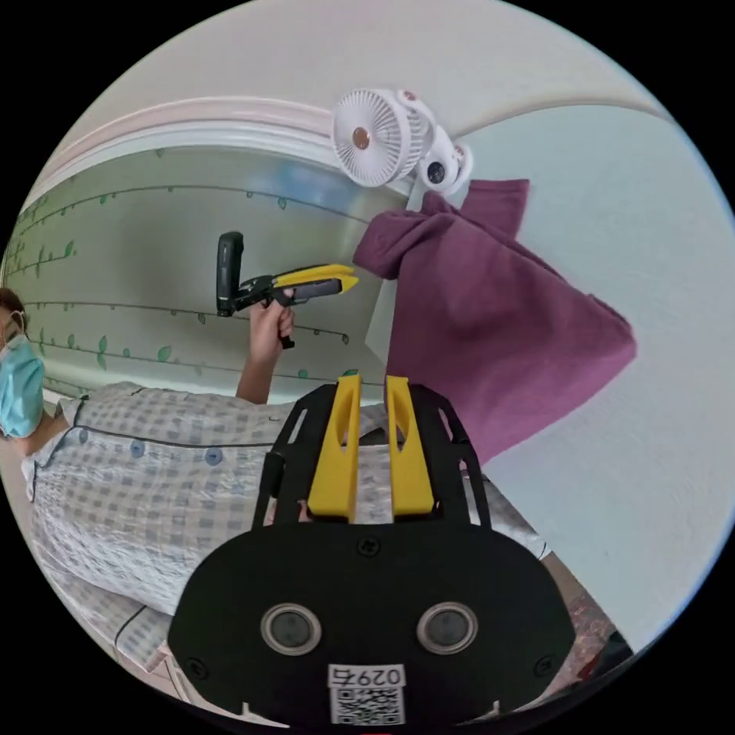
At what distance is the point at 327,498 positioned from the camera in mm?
60

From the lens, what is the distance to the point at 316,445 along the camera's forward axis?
0.076 metres

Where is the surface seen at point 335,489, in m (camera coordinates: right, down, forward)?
(-0.010, 0.039, 0.063)

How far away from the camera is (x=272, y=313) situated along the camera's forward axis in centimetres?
30.7

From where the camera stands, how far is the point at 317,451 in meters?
0.075

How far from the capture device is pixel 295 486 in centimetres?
6.2

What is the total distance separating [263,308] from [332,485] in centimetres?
32.1

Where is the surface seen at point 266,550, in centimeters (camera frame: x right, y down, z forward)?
(-2.6, 4.6, 4.0)

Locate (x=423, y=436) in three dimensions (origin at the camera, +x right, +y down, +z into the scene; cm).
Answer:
(2.1, 2.6, 7.9)

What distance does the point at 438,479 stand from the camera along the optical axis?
0.064 m

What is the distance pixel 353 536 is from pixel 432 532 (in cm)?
2.0

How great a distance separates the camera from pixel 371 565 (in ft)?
0.125

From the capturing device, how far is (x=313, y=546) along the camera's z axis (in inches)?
1.66

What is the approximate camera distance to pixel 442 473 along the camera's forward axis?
0.215 feet

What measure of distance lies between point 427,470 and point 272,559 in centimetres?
5.5
